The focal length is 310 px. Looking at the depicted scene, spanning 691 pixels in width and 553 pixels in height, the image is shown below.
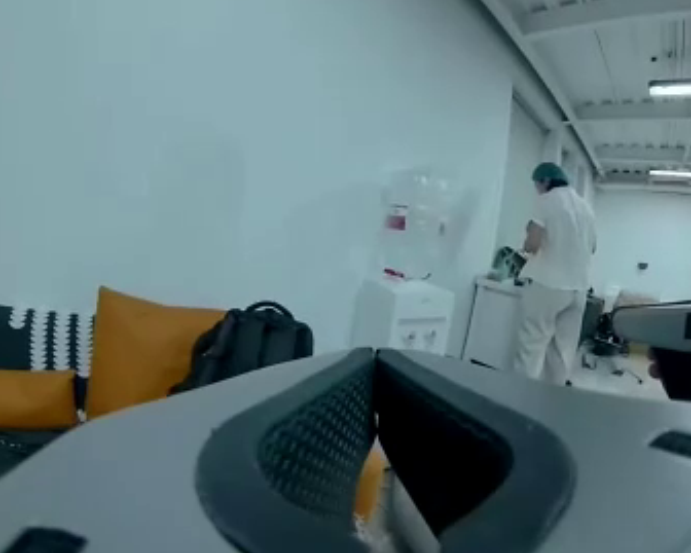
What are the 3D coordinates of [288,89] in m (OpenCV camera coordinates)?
(-0.226, -0.685, 1.016)

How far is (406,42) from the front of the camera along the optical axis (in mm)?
1278

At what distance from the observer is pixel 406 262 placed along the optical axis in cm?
124.2

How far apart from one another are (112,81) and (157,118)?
177 millimetres

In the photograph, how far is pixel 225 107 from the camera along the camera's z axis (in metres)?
0.91

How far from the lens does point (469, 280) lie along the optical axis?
2149 mm

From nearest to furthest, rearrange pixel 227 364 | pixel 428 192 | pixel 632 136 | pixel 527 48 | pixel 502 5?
1. pixel 227 364
2. pixel 428 192
3. pixel 502 5
4. pixel 527 48
5. pixel 632 136

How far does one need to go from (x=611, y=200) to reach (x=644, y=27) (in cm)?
372.9

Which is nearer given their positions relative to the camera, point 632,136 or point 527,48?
point 527,48

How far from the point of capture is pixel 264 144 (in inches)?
40.48

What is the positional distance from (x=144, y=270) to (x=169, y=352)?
0.27m

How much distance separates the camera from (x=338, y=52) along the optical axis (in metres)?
1.08

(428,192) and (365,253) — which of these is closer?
(428,192)

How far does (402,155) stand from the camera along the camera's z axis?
4.764 ft

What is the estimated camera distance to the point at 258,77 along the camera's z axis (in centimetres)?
93.4

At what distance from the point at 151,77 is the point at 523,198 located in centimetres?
330.7

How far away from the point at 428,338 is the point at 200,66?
1306 millimetres

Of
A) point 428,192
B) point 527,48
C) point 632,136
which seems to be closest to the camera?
point 428,192

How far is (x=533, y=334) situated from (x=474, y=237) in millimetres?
765

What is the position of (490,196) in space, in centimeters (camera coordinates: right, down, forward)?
(107.9, -56.5, 210.9)

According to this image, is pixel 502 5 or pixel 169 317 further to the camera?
pixel 502 5

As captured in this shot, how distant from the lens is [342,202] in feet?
4.27

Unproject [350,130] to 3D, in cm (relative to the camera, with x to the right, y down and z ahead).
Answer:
(1.5, -61.9, 122.8)
